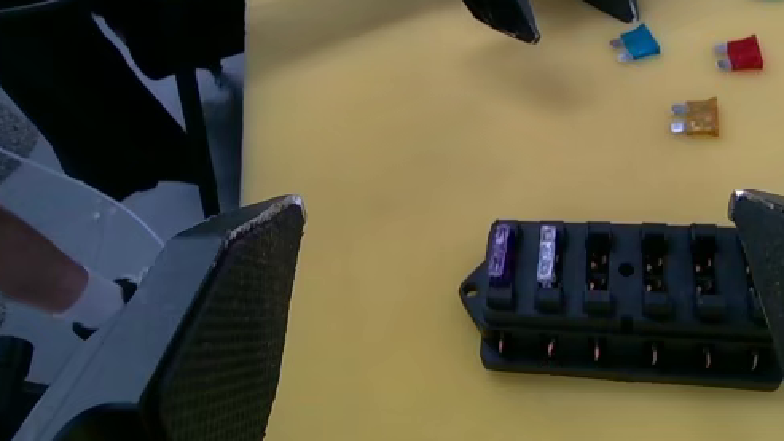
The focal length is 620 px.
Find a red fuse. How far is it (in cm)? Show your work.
Pixel: (741, 53)
Edge pixels: (721, 59), (760, 51)
Span in pixels = √((760 − 721)² + (59 − 51)²) = 40 px
Real span ≈ 1.6 cm
Depth = focal length × real span ÷ span in pixels = 620 × 1.6 ÷ 40 = 24.8 cm
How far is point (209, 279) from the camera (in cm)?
6.8
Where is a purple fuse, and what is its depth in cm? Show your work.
Pixel: (501, 247)
Edge pixels: (498, 286), (503, 224)
Span in pixels = √((503 − 498)² + (286 − 224)²) = 62 px
Real span ≈ 2.1 cm
Depth = focal length × real span ÷ span in pixels = 620 × 2.1 ÷ 62 = 21.0 cm
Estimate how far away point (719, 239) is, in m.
0.191
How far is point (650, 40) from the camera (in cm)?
27.8
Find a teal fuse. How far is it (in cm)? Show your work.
Pixel: (636, 45)
Edge pixels: (617, 56), (653, 36)
Span in pixels = √((653 − 617)² + (56 − 36)²) = 41 px
Real span ≈ 1.9 cm
Depth = focal length × real span ÷ span in pixels = 620 × 1.9 ÷ 41 = 28.7 cm
